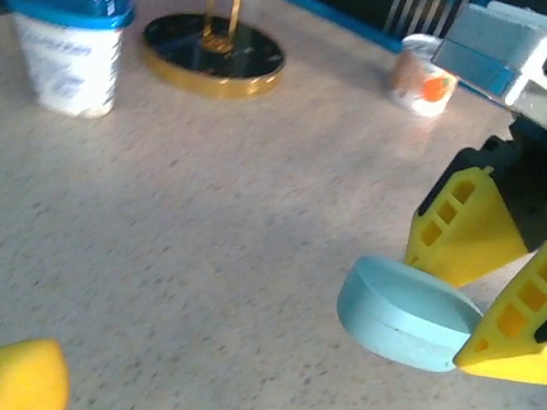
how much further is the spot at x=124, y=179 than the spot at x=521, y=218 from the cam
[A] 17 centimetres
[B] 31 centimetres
A
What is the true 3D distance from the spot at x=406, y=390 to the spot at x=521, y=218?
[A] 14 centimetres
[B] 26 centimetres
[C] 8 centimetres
A
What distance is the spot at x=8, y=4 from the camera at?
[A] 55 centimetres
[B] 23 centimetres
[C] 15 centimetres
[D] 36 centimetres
D
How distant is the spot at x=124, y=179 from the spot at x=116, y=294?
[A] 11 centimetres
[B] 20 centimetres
A
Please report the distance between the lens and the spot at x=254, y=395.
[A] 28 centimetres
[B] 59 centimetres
A
